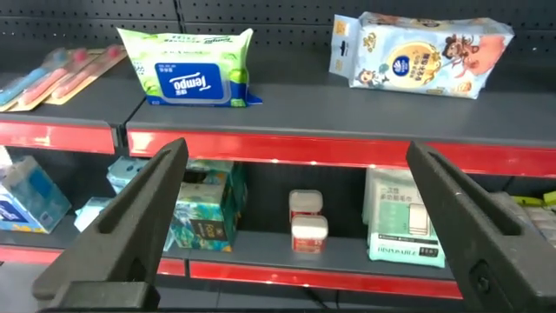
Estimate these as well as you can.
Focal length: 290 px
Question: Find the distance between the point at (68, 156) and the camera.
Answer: 0.844 meters.

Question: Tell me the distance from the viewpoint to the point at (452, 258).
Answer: 0.099 meters.

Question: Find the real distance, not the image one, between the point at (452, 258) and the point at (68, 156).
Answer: 1.011 meters.

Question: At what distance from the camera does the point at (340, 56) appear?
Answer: 0.507 meters.

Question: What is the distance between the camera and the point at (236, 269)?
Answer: 0.710 meters.

